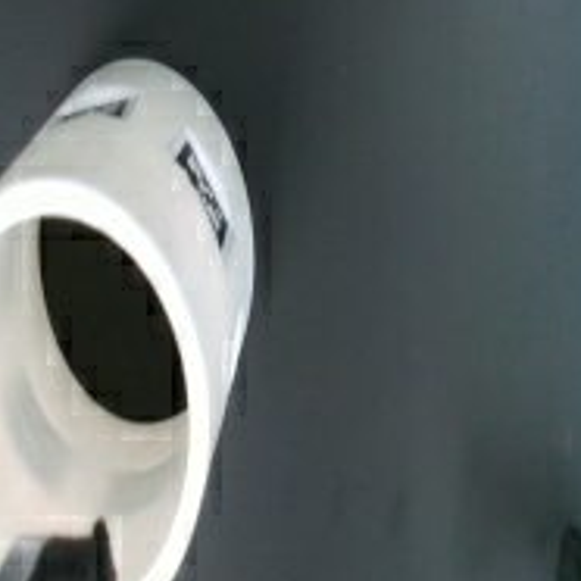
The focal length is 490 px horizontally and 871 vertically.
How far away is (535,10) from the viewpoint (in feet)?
0.682

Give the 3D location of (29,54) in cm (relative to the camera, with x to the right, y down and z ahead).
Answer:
(-9.8, -5.0, 18.9)

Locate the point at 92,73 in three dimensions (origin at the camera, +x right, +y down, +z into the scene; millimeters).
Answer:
(-76, -47, 192)

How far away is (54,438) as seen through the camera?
6.40 inches

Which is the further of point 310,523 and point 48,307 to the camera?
point 310,523

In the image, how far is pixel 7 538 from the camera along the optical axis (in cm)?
13.0

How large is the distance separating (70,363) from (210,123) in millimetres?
82

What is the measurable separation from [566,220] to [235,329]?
15.7 cm

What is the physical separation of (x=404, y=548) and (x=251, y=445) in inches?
3.16

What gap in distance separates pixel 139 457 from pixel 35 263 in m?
0.060

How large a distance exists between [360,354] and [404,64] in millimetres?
72

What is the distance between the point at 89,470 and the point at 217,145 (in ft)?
0.252

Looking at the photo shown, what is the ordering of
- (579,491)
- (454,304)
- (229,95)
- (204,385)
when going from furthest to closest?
1. (579,491)
2. (454,304)
3. (229,95)
4. (204,385)

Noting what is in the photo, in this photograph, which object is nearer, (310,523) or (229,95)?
(229,95)

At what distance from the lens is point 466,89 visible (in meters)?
0.209

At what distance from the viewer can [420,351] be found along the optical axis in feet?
0.729

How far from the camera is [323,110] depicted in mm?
204

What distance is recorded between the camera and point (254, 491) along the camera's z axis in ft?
0.730

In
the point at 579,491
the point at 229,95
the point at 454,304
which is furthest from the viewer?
the point at 579,491

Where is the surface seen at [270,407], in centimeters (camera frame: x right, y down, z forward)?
(-0.9, 2.9, 21.8)

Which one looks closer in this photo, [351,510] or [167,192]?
[167,192]

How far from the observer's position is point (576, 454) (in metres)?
0.239

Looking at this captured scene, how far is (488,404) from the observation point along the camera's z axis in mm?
230
